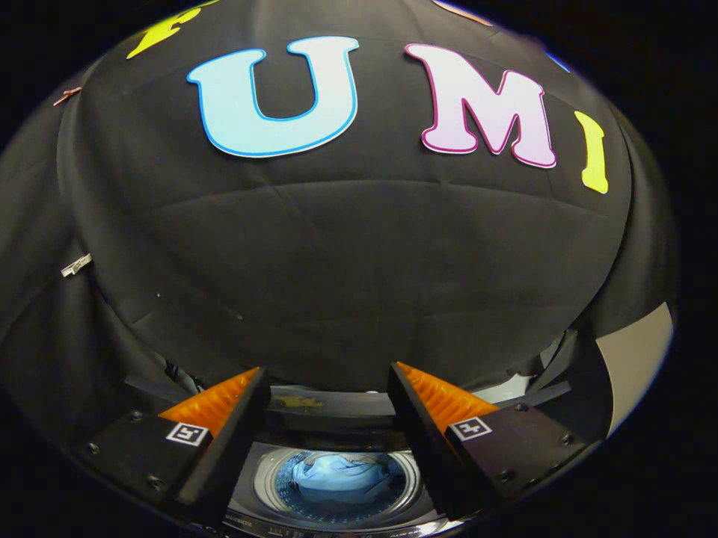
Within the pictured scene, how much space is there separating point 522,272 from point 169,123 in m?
0.884

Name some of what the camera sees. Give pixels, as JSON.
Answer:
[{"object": "small silvery clip", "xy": [76, 264]}, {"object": "light blue garment", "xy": [333, 474]}, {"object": "small reddish clip", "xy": [66, 95]}, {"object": "pale panel", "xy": [637, 366]}]

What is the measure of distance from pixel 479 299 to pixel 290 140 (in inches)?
22.93

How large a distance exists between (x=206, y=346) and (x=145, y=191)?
54.9cm

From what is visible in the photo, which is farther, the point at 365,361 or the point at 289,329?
the point at 365,361

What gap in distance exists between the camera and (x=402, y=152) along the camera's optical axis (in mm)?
387

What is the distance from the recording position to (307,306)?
0.548m

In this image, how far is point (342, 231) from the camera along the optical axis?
458mm

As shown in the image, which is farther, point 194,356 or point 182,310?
point 194,356

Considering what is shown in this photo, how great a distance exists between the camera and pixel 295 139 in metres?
0.356

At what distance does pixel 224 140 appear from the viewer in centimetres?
33.3

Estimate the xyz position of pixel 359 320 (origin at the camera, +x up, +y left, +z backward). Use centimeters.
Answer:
(-14.2, -0.3, -58.2)

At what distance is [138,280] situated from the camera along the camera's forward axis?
45.9 cm

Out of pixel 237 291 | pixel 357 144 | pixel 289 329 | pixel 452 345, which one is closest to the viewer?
pixel 357 144

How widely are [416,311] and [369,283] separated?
0.151 metres

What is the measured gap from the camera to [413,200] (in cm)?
43.7

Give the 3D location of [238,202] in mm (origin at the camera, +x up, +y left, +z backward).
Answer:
(148, 221, -405)

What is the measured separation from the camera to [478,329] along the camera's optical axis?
63.6 cm
